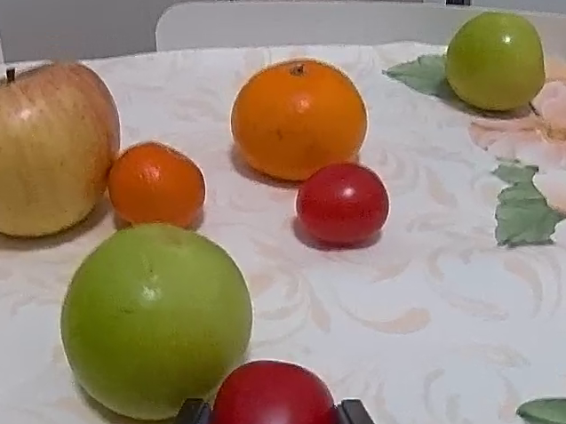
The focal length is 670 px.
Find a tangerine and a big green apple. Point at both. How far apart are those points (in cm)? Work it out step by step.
Tangerine: pixel (155, 185), depth ≈ 23.5 cm
Big green apple: pixel (155, 319), depth ≈ 16.0 cm
Difference across the image ≈ 4.3 cm
Depth difference = 23.5 - 16.0 = 7.5 cm
Total distance = √(difference across the image² + depth difference²) = √(4.3² + 7.5²) = 8.6 cm
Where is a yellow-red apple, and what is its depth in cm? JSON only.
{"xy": [28, 146], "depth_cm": 21.7}
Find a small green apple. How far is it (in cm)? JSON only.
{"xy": [495, 60], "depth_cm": 31.2}
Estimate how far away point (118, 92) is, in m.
0.36
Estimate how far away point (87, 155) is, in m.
0.23
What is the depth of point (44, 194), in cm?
22.6
